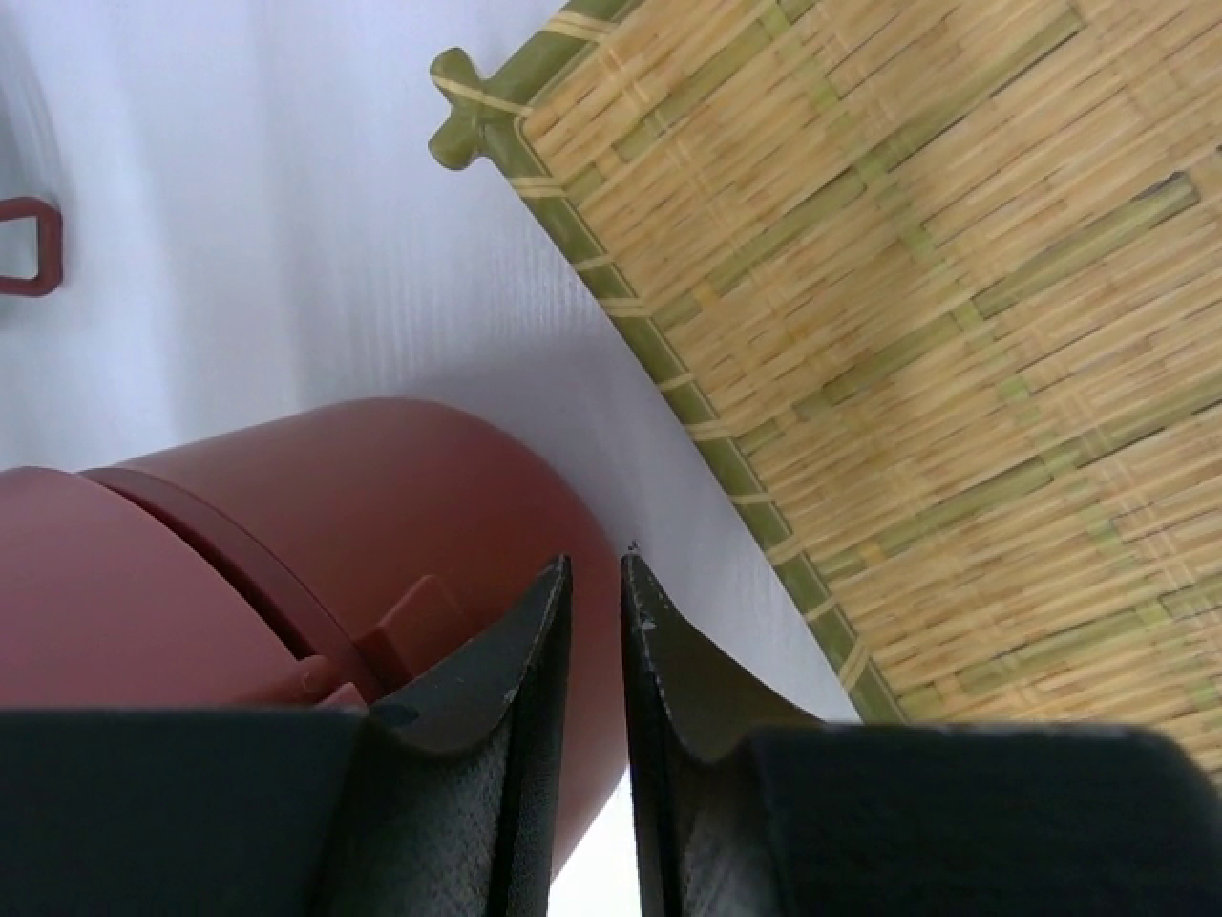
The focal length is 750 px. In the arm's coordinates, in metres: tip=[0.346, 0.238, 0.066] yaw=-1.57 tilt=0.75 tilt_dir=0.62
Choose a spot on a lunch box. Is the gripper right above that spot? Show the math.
Lunch box: pixel (287, 554)
Going straight down, the gripper lands at: (687, 495)
Offset right in the picture ~ -0.044 m
Offset up in the picture ~ 0.006 m, ignoring height (the point only appears below the landing spot because of the viewpoint)
Picture right, in the arm's axes = (cos(yaw), sin(yaw)) = (cos(-1.57), sin(-1.57)) = (0.001, -1.000)
Picture up, in the arm's axes = (-sin(yaw), cos(yaw)) = (1.000, 0.001)
Move = offset right * picture right + offset up * picture up = -0.044 * (0.001, -1.000) + 0.006 * (1.000, 0.001) = (0.006, 0.044) m
Goal = tip + move = (0.346, 0.238) + (0.006, 0.044) = (0.352, 0.282) m
Length of the move = sqrt(0.006**2 + 0.044**2) = 0.044 m
Lined up (within 0.02 m)? 0.044 >= 0.02, so no
